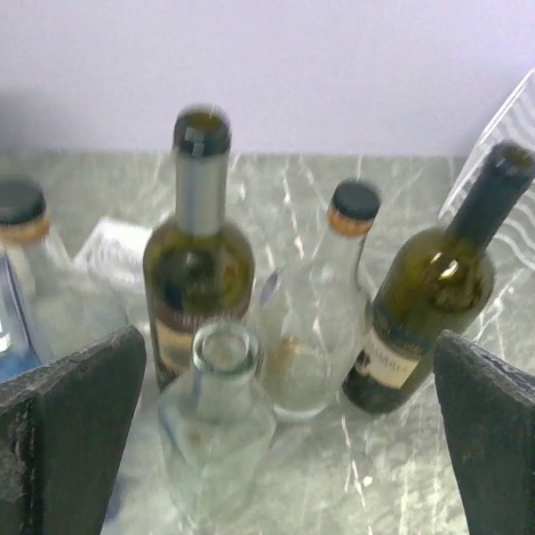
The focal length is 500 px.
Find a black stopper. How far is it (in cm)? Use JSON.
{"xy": [200, 136], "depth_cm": 24.1}
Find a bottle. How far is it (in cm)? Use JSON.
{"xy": [439, 282], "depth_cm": 33.9}
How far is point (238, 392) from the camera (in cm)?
24.5
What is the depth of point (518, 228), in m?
0.69
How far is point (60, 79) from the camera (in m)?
0.56
